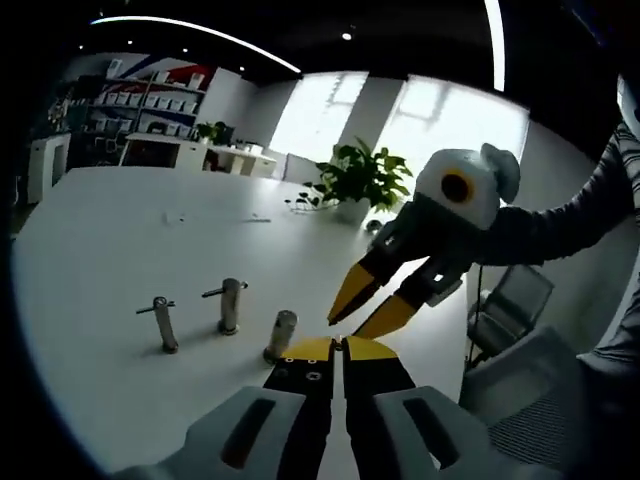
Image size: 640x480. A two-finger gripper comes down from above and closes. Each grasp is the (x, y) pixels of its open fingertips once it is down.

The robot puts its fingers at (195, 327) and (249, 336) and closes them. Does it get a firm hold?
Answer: No

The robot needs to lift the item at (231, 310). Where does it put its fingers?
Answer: [[185, 304], [262, 306]]

